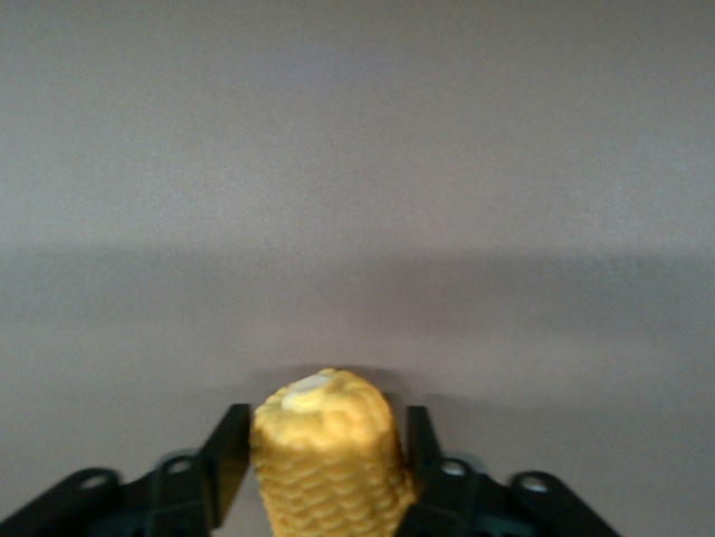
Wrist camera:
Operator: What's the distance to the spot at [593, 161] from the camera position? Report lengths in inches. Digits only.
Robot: 6.0
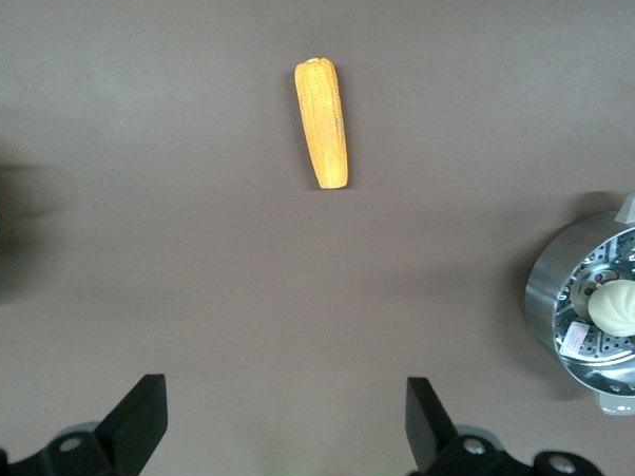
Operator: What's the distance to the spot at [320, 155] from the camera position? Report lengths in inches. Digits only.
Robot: 19.5
